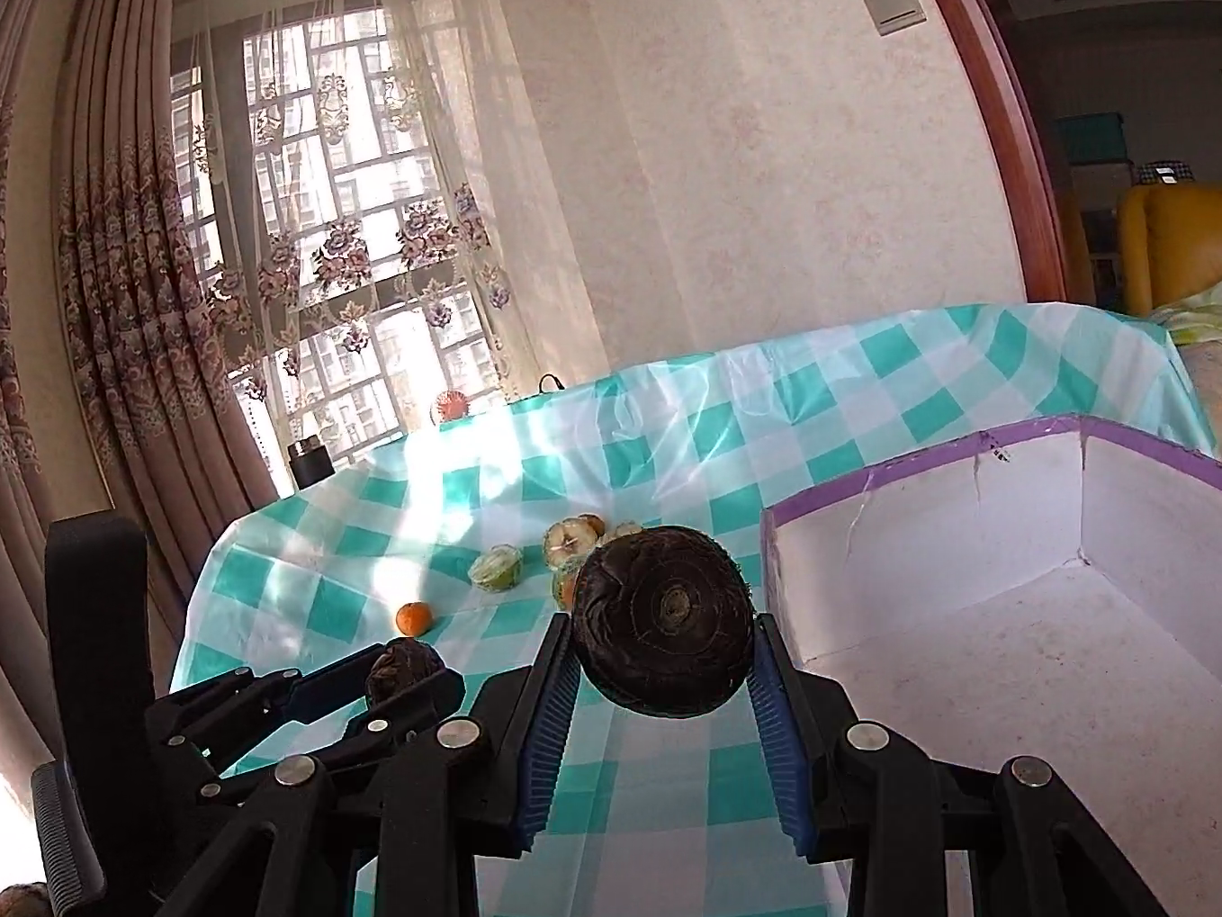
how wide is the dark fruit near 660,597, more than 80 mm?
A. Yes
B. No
B
